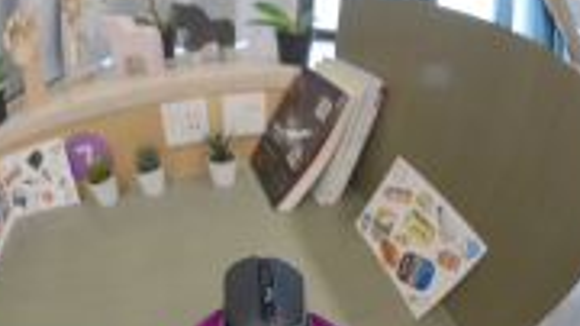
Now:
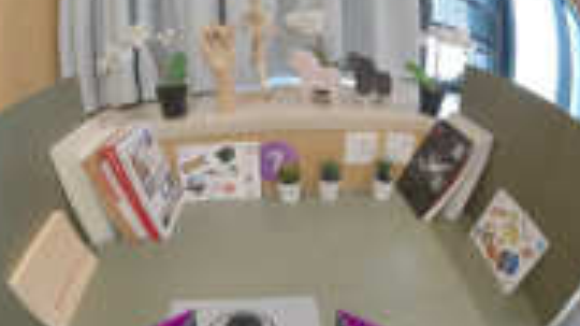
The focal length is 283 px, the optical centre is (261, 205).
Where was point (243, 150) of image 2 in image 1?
[49, 150]
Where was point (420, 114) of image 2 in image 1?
[277, 66]
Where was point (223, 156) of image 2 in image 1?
[34, 162]
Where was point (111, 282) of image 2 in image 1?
out of view
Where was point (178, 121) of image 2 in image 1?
out of view
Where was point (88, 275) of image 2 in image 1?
out of view
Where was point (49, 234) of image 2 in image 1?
out of view
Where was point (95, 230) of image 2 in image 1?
out of view
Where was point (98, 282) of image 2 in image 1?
out of view
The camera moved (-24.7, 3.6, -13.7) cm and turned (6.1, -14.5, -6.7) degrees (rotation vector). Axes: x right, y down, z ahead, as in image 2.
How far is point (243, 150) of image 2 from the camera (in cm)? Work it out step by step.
In image 1: (49, 150)
Lens distortion: too large to triangulate
Depth ≈ 68.8 cm
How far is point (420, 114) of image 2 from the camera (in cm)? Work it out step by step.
In image 1: (277, 66)
Lens distortion: too large to triangulate
Depth ≈ 67.9 cm
